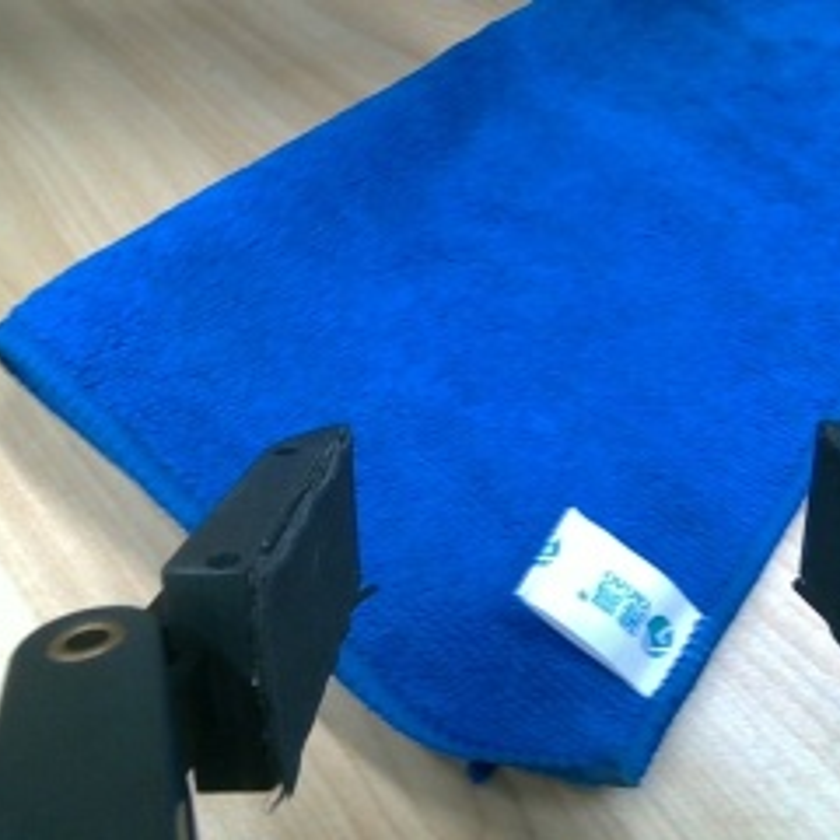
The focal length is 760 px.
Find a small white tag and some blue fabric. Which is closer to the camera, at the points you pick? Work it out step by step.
Small white tag: at (603, 596), depth ≈ 14.2 cm
Blue fabric: at (572, 271), depth ≈ 20.2 cm
Compare the depths: 14.2 < 20.2
Answer: small white tag
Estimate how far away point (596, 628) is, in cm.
14.0
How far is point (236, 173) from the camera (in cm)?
19.0
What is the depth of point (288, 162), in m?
0.20
